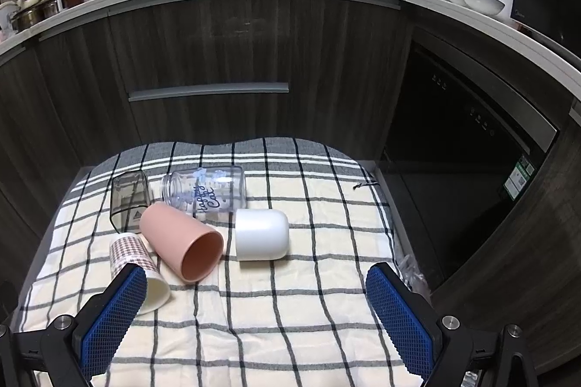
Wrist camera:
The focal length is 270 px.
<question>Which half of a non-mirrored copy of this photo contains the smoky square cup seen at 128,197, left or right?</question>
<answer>left</answer>
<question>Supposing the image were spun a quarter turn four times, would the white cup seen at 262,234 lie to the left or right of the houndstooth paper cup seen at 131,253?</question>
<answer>right</answer>
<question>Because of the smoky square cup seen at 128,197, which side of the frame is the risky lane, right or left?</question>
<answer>left</answer>
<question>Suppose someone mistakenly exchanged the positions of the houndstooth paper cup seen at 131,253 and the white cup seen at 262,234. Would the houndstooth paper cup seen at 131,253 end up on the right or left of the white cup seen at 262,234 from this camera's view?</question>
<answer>right</answer>
